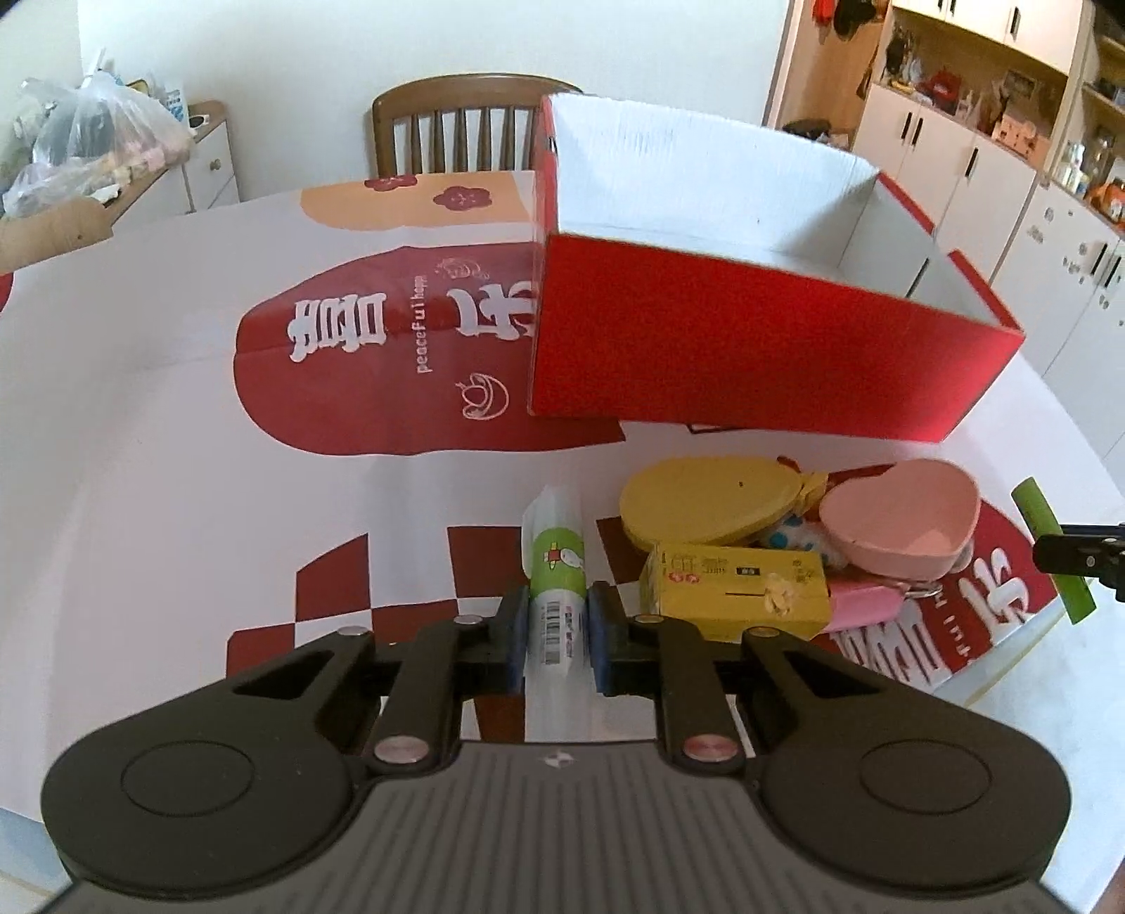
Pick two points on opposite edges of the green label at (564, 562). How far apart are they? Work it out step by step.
Actual span: about 1.5 cm
Edges: (532, 562), (584, 563)
Span in pixels = sqrt((584 - 532)^2 + (563 - 562)^2) = 52 px
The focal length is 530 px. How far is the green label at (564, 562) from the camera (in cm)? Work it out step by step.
Distance = focal length * actual span / span in pixels = 530 * 1.5 / 52 = 15.3 cm
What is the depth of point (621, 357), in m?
0.230
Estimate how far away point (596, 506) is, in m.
0.232
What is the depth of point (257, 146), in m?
0.838
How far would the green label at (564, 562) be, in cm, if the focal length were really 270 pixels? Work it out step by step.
Distance = focal length * actual span / span in pixels = 270 * 1.5 / 52 = 7.8 cm
